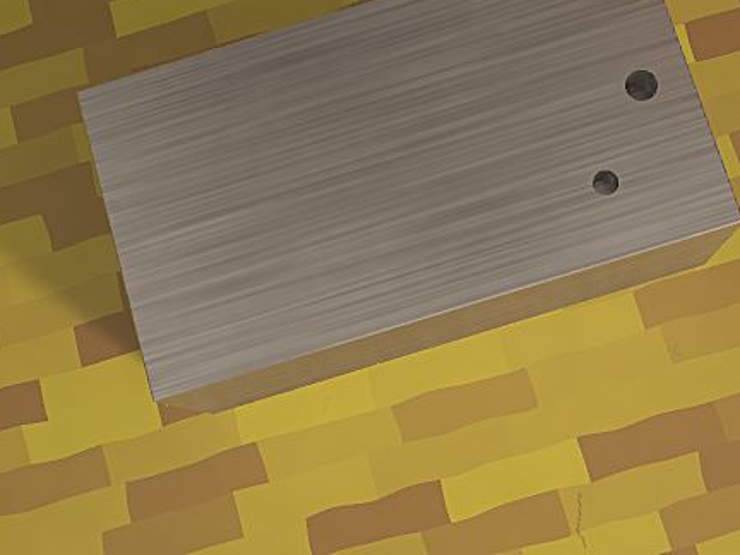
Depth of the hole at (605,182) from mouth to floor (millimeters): 10 millimetres
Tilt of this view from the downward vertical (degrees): 11°
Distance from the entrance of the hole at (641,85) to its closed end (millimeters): 12 millimetres
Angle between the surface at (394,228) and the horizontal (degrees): 0°
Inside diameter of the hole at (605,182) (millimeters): 6 millimetres
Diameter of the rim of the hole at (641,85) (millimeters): 8 millimetres
